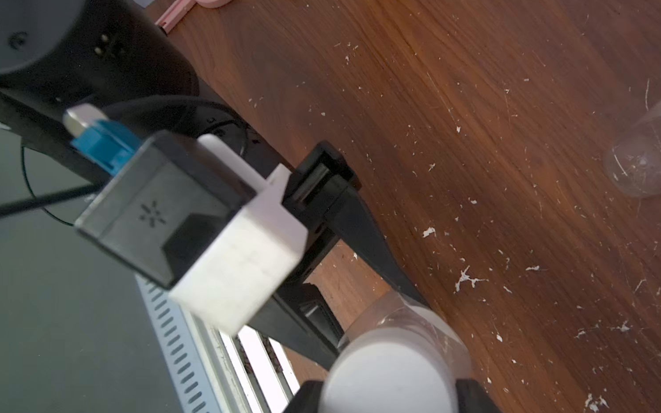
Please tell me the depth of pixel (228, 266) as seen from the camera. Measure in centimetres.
~8.3 cm
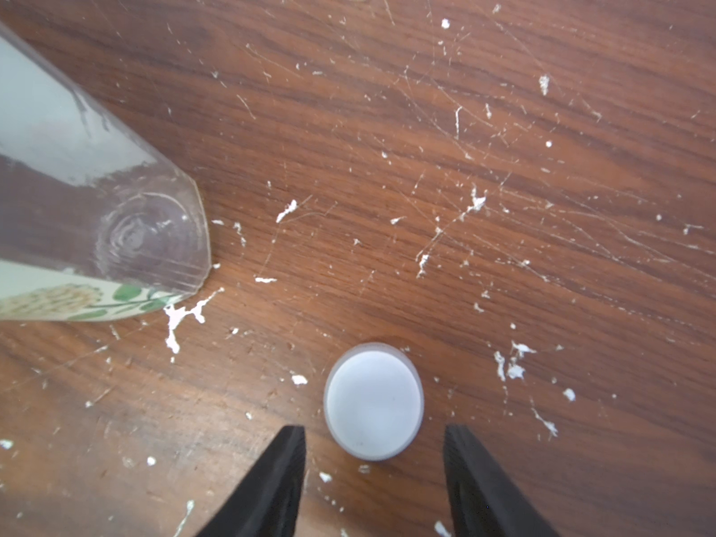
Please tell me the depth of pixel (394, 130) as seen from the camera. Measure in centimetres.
~15.6 cm
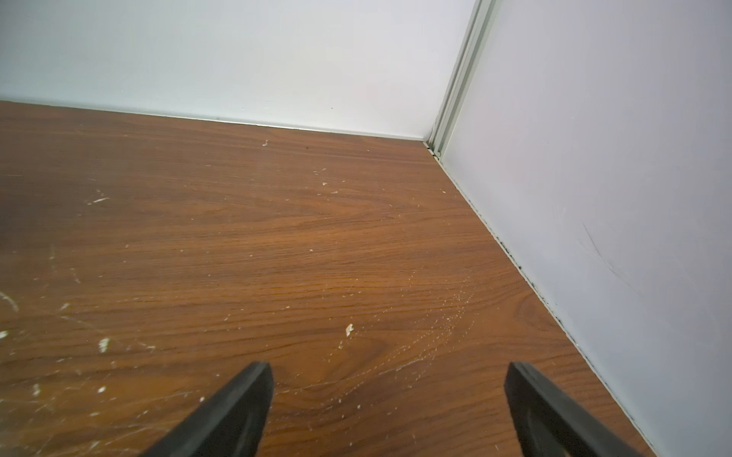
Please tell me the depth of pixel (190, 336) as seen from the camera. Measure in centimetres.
~19.1 cm
